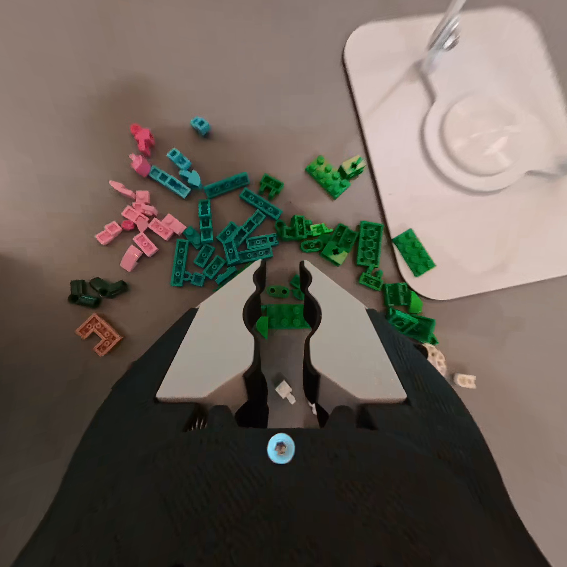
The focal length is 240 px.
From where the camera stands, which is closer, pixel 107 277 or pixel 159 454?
pixel 159 454

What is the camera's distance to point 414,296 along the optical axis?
0.17m

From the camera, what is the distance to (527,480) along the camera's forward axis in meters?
0.16

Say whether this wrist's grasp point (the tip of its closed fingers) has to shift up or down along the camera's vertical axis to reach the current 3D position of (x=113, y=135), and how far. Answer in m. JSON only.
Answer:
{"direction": "up", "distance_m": 0.094}

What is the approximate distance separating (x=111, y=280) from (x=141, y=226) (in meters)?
0.04

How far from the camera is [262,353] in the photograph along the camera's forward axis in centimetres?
16.1

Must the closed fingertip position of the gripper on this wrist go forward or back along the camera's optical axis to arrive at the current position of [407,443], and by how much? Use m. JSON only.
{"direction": "back", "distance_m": 0.100}

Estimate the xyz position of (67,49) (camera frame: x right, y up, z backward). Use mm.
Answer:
(-162, 175, -178)

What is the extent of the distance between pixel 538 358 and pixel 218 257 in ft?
0.78

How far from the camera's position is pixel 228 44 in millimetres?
187

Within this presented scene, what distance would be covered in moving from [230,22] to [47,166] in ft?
0.58

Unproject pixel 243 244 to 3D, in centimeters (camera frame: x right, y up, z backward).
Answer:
(-2.8, 2.8, -16.8)

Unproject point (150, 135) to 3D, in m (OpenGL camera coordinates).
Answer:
(-0.094, 0.105, -0.168)

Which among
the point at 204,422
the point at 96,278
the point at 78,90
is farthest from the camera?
the point at 78,90

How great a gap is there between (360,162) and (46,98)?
23.3cm

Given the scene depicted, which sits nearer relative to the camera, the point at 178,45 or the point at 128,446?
the point at 128,446

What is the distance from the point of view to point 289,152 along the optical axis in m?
0.18

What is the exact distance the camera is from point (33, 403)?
0.15 meters

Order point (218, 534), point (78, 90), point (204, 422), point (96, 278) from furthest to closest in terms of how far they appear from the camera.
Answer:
point (78, 90)
point (96, 278)
point (204, 422)
point (218, 534)

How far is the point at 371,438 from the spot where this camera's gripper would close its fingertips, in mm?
114

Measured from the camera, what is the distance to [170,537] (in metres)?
0.04

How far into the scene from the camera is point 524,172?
0.18m

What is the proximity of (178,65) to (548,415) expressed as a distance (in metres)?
0.37

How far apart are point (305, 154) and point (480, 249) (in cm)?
14.7

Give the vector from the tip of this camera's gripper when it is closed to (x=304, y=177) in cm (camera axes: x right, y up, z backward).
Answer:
(1.6, 6.6, -2.4)

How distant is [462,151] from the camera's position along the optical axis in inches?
6.85

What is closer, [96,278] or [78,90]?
[96,278]
